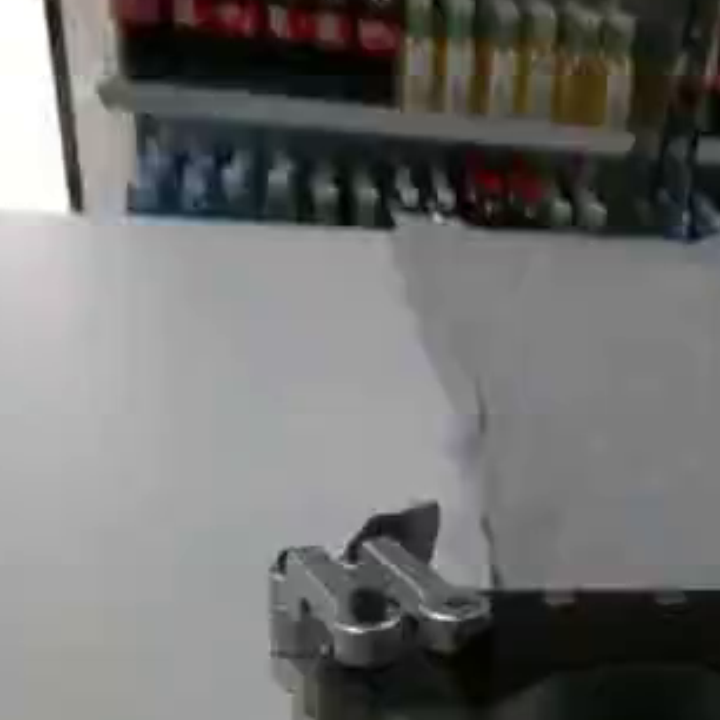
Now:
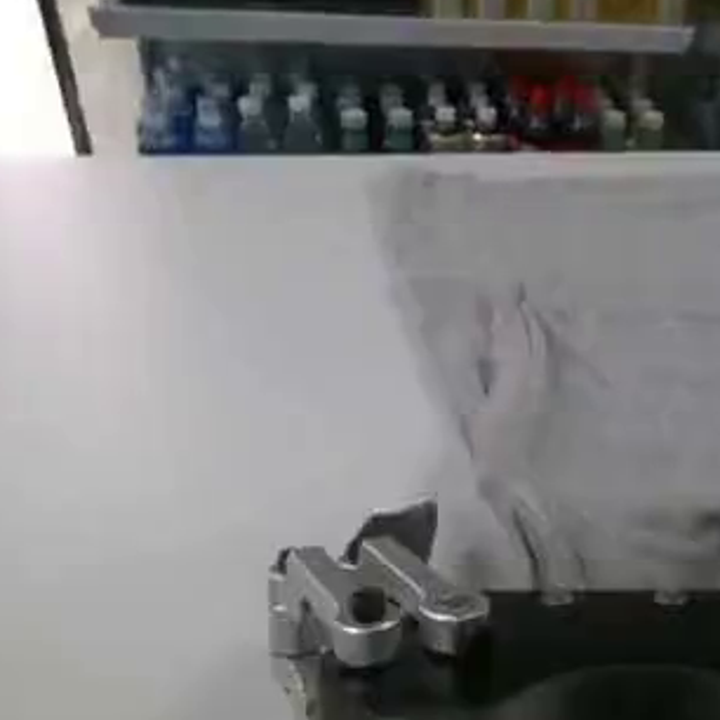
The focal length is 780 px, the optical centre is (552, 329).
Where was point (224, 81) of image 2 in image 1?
[210, 153]
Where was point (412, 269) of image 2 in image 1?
[348, 312]
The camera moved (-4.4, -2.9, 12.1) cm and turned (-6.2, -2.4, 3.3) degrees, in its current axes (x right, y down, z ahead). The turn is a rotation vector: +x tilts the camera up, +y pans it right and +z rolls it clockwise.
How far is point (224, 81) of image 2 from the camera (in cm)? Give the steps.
Match in image 1: (210, 153)
Lens distortion: small
Corrected for the turn = (210, 153) rotated by (6.2, 2.4, -3.3) degrees = (227, 85)
Disparity in y = 85 - 81 = 4 px, too small to triangulate
Depth ≈ 127.2 cm
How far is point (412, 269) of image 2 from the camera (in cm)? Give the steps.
Match in image 1: (348, 312)
Lens distortion: small
Corrected for the turn = (348, 312) rotated by (6.2, 2.4, -3.3) degrees = (378, 239)
Disparity in x = 378 - 412 = -34 px
Pixels from centre = 378 - 552 = -174 px
Depth = (focal length * move right - pixels from centre * move ahead) / disparity = (780 * (-4.4) - (-174) * 12.1) / (-34) = (-3432 - (-2105.4)) / (-34) = -1326.6 / (-34) = 39.0 cm
